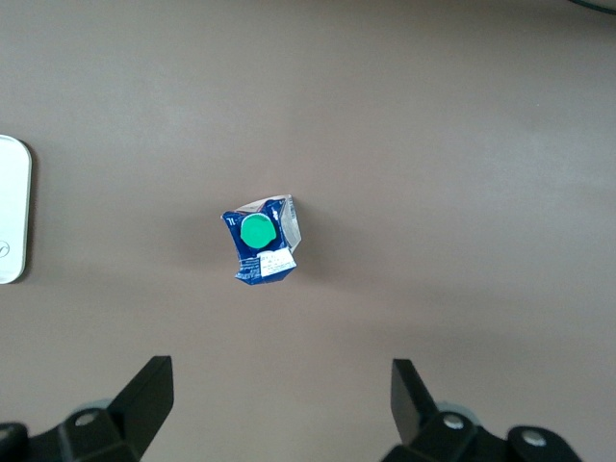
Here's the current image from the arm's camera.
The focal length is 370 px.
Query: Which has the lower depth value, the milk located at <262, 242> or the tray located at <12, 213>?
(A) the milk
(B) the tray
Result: (A)
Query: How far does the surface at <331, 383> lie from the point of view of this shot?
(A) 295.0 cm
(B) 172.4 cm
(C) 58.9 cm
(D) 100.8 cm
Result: (C)
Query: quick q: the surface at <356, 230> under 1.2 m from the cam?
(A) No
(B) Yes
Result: (B)
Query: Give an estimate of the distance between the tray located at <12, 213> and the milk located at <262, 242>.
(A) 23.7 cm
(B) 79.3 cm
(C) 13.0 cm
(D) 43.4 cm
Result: (D)
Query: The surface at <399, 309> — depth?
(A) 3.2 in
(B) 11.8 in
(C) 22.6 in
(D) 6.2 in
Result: (C)
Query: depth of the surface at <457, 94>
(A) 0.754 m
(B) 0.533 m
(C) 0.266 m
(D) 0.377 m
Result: (B)
